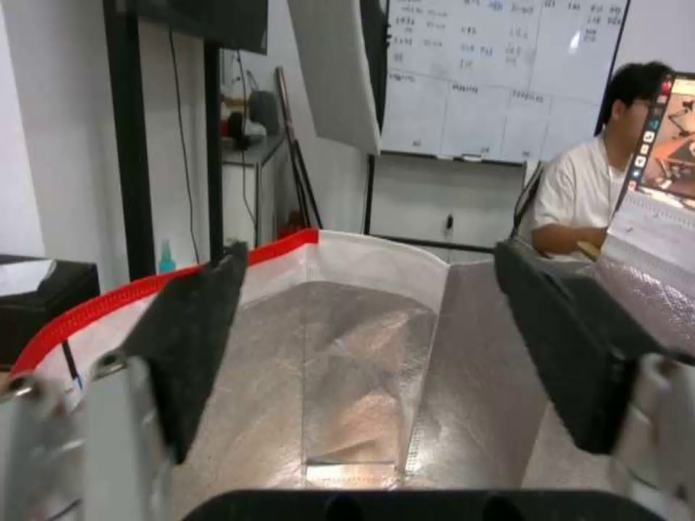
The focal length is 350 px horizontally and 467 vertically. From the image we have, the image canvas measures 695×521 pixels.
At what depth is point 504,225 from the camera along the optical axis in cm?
290.5

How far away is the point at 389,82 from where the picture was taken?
2.425 metres

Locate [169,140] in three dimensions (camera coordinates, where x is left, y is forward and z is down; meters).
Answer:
(0.536, 1.052, -0.268)

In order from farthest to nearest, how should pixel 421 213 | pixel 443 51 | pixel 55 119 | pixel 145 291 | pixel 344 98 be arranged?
pixel 421 213, pixel 443 51, pixel 344 98, pixel 55 119, pixel 145 291

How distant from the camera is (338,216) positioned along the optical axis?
2888 mm

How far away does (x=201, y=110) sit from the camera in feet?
4.059

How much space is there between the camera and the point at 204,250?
136.8 centimetres

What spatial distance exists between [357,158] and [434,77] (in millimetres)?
714

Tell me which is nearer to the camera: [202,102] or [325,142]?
[202,102]

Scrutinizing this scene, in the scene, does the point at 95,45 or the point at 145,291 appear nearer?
the point at 145,291

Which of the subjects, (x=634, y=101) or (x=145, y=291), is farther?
(x=634, y=101)

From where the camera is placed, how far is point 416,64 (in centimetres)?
238.8

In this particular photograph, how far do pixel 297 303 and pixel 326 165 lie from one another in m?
2.589

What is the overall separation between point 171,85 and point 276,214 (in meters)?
1.367

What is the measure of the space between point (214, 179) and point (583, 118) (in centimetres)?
255.0

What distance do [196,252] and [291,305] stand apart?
116.1 cm

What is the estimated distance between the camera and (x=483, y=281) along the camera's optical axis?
0.232 m

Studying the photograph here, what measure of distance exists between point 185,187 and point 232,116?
2.568 ft

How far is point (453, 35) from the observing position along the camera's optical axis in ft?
7.681

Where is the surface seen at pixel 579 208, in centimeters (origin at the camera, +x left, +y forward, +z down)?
(-100.4, 153.1, -16.5)

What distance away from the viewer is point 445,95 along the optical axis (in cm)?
244.7

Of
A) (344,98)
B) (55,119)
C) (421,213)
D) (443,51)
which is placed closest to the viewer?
(55,119)

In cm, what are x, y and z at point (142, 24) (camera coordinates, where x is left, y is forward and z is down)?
(49.3, 84.0, -42.1)
